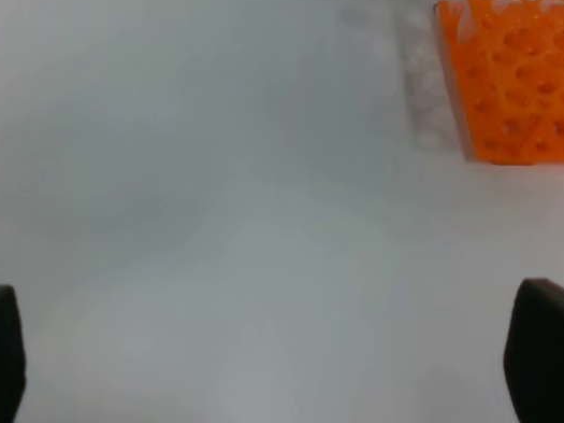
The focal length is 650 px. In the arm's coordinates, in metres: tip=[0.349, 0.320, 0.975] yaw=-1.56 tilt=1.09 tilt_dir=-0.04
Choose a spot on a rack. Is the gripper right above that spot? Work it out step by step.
Rack: at (524, 68)
Where the gripper would land: below the picture
Error right in the picture ≈ 0.206 m
Error up in the picture ≈ 0.286 m
Picture right, in the arm's axes = (cos(yaw), sin(yaw)) = (cos(-1.56), sin(-1.56)) = (0.011, -1.000)
Picture up, in the arm's axes = (-sin(yaw), cos(yaw)) = (1.000, 0.011)
Move = error right × picture right + error up × picture up = 0.206 × (0.011, -1.000) + 0.286 × (1.000, 0.011) = (0.288, -0.203) m
Target = tip + move = (0.349, 0.320) + (0.288, -0.203) = (0.637, 0.117) m
Distance to move = √(0.288² + (-0.203)²) = 0.352 m
Lined up (within 0.02 m)? 0.352 ≥ 0.02, so no
